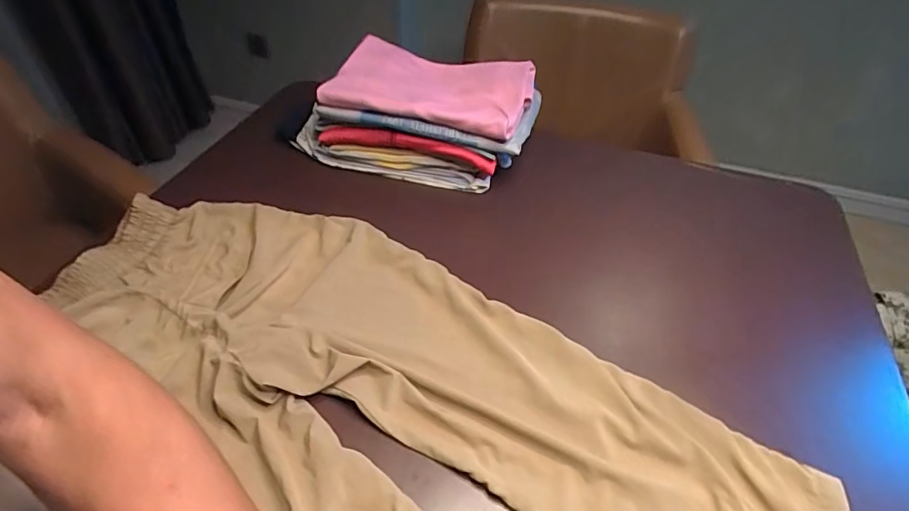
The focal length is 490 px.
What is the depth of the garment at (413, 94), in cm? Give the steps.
Opposite edges: (340, 67), (528, 105)
True span ≈ 28.8 cm
Span in pixels = √((528 - 340)² + (105 - 67)²) = 192 px
Distance = focal length × true span / span in pixels = 490 × 28.8 / 192 = 73.5 cm
